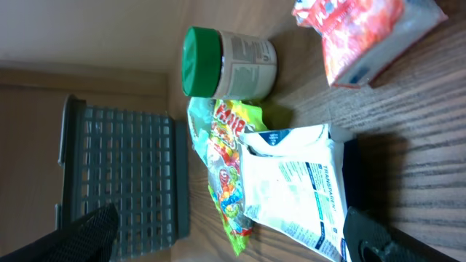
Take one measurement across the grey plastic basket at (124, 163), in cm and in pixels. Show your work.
Physical size ≈ 26.1 cm
Edge pixels: (65, 176), (186, 181)
Size in the image = √((186 - 65)² + (181 - 176)²) = 121 px
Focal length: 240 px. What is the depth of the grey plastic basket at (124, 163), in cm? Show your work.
Depth = focal length · physical size / size in the image = 240 · 26.1 / 121 = 51.8 cm
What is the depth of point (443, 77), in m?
0.108
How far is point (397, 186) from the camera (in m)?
0.126
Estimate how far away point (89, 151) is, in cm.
51.7
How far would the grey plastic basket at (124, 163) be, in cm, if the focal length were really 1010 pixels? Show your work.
Depth = focal length · physical size / size in the image = 1010 · 26.1 / 121 = 217.9 cm
